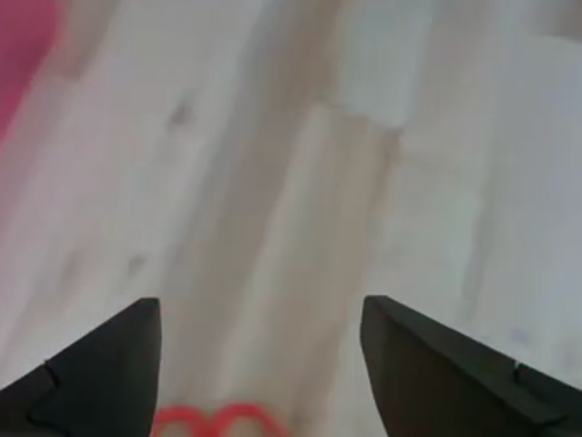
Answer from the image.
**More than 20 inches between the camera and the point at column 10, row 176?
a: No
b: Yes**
a: No

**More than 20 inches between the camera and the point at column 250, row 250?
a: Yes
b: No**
b: No

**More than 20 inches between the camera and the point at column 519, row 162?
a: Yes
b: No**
b: No

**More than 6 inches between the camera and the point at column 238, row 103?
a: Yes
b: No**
a: Yes

